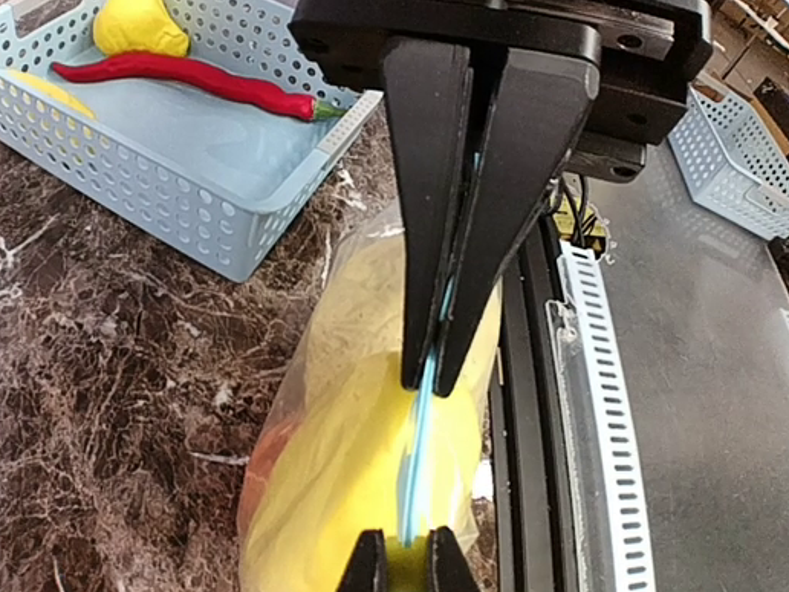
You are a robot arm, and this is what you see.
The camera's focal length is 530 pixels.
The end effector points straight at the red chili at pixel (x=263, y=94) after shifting 0.114 m to the left and 0.055 m up.
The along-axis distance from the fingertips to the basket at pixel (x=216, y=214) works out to 0.199 m.
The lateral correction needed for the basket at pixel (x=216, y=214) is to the left.
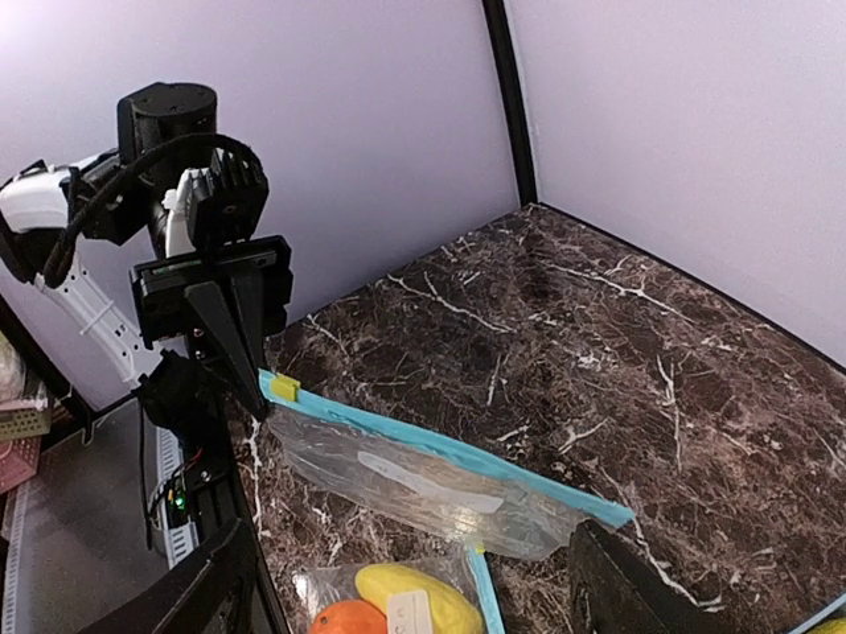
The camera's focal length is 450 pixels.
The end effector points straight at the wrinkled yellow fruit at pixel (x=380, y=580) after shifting 0.027 m to the left and 0.267 m down.
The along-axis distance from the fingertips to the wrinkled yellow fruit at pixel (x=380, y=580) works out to 0.153 m.
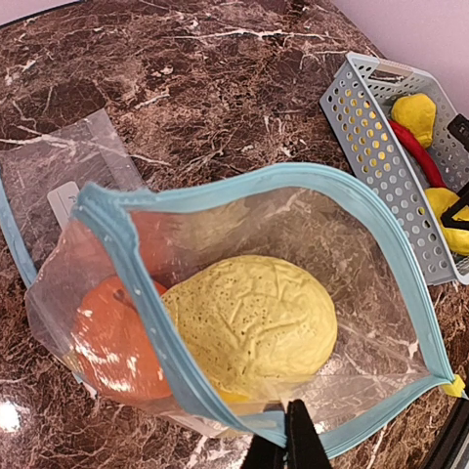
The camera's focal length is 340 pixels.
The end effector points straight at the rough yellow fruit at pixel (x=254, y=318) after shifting 0.012 m to the left and 0.001 m up.
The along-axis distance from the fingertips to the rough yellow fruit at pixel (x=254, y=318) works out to 0.047 m.
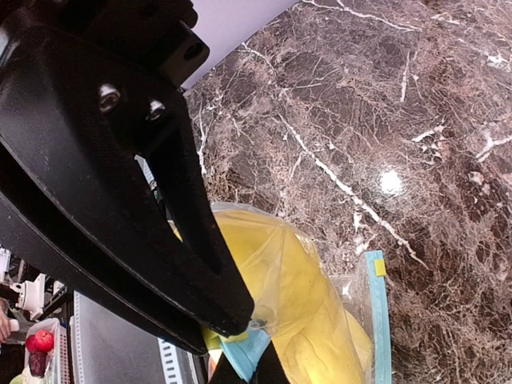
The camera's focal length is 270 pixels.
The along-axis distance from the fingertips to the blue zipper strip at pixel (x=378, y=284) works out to 0.089 m.
